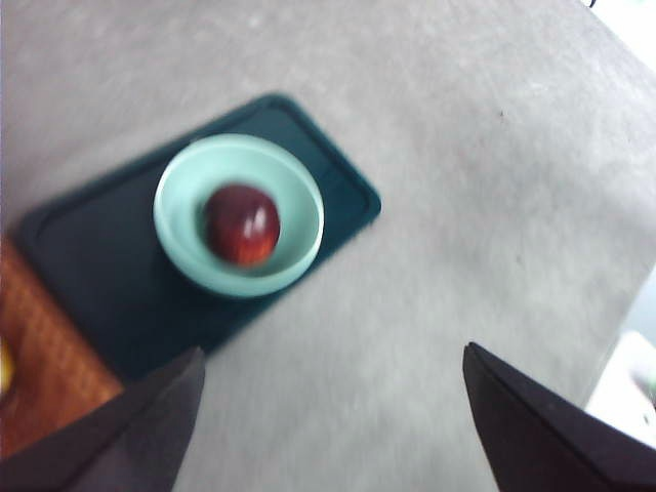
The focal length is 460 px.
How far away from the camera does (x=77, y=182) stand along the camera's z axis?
1.209 ft

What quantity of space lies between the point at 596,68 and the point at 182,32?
59.6 centimetres

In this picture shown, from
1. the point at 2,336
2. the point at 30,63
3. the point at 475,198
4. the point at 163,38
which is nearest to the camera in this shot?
the point at 2,336

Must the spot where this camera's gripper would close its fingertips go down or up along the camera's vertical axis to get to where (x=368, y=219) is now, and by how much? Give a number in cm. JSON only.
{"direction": "up", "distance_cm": 5.5}

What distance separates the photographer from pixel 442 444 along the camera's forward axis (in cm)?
37.8

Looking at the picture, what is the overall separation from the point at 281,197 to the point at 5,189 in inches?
8.08

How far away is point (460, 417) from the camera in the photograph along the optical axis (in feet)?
1.290

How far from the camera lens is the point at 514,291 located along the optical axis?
469mm

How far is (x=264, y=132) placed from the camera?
44.8 centimetres

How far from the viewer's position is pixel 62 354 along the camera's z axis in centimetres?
26.1

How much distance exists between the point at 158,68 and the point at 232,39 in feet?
0.291

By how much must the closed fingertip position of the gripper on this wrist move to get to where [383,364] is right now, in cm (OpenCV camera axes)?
(3.9, 6.9, 26.7)

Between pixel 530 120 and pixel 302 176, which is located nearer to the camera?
pixel 302 176

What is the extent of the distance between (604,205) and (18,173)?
2.001 ft

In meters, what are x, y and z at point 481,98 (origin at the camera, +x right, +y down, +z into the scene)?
(0.181, -0.184, 0.581)

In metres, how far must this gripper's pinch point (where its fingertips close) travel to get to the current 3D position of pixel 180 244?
0.247

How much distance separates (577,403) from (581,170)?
0.296 meters

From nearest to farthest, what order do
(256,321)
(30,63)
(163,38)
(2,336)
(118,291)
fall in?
1. (2,336)
2. (118,291)
3. (256,321)
4. (30,63)
5. (163,38)

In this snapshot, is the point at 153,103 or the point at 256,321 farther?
the point at 153,103

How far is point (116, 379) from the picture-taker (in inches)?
12.44

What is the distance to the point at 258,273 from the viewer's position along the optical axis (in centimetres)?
37.0

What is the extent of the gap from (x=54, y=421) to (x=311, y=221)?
0.217 m

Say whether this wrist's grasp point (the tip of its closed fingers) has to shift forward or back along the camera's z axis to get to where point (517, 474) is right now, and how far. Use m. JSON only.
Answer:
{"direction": "back", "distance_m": 0.029}

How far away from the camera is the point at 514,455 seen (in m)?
0.095

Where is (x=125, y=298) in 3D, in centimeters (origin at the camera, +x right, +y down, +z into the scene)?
(-15.4, 3.8, 34.2)

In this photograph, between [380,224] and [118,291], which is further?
[380,224]

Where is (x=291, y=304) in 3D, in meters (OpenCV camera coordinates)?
(-0.037, 0.049, 0.387)
